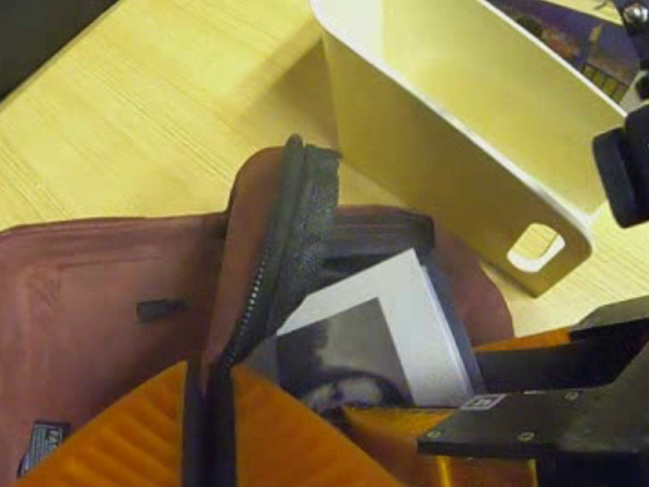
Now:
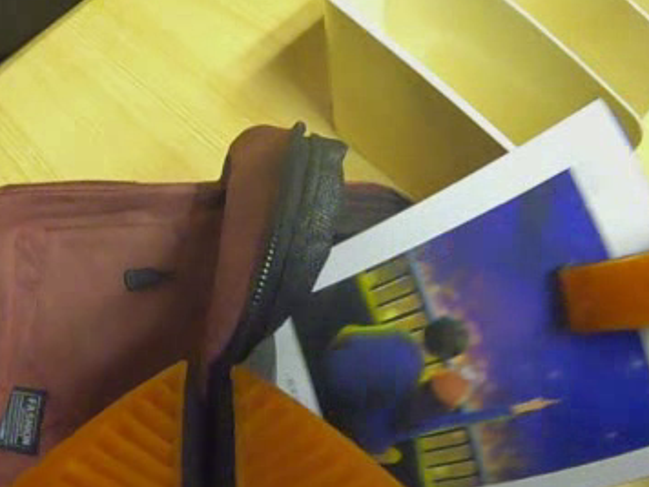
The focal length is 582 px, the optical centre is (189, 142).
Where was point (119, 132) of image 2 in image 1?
[125, 162]
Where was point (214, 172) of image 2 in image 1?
[220, 202]
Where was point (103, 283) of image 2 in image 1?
[114, 316]
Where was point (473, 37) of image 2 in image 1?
[472, 55]
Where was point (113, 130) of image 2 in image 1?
[120, 160]
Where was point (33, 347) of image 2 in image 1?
[53, 383]
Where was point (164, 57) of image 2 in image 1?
[166, 84]
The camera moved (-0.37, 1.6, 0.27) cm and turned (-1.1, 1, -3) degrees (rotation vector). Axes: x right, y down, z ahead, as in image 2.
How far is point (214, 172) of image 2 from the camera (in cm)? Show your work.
Match in image 1: (220, 202)
Lens distortion: too large to triangulate
Depth ~ 45.5 cm
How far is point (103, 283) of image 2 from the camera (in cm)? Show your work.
Match in image 1: (114, 316)
Lens distortion: too large to triangulate
Depth ~ 33.0 cm
